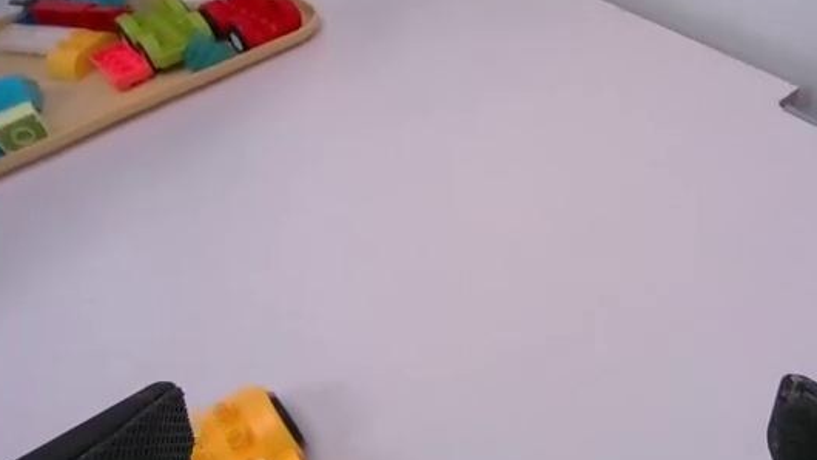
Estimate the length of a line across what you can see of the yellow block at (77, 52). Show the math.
Physical size ≈ 5.3 cm
Endpoints: (54, 76), (97, 33)
Size in pixels = √((97 - 54)² + (76 - 33)²) = 61 px
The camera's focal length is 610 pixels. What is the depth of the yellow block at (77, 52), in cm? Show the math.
Depth = focal length · physical size / size in pixels = 610 · 5.3 / 61 = 53.0 cm
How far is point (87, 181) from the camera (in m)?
0.425
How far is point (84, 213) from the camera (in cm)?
40.1
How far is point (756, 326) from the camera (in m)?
0.292
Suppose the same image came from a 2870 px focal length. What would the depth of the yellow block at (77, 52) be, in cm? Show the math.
Depth = focal length · physical size / size in pixels = 2870 · 5.3 / 61 = 249.4 cm
